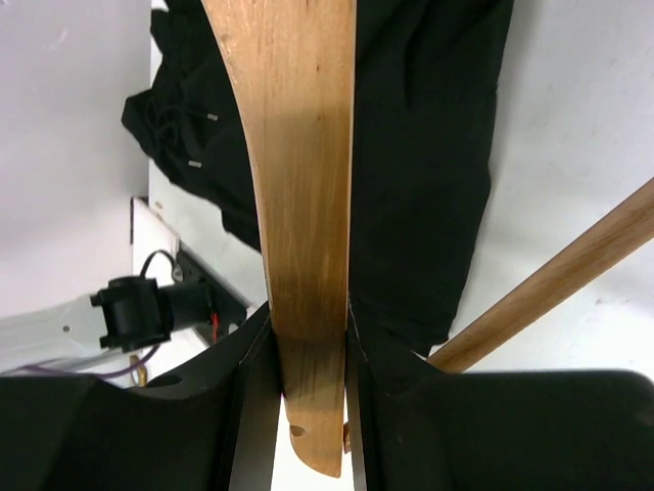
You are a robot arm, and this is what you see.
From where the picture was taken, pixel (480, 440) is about 1.2 inches away.
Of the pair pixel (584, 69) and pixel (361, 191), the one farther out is pixel (361, 191).
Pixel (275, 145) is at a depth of 2.6 inches.
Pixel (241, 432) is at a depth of 2.9 inches.
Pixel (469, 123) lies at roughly 9.1 inches from the camera.
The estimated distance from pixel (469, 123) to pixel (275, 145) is 7.7 inches.
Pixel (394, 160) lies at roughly 10.5 inches from the camera.
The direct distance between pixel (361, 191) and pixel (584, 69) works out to 5.7 inches.
